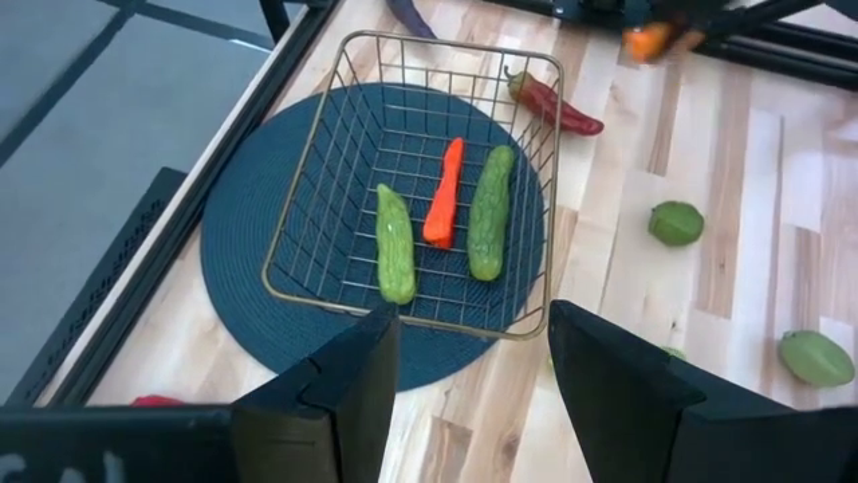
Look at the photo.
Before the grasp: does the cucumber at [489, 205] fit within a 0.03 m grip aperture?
nope
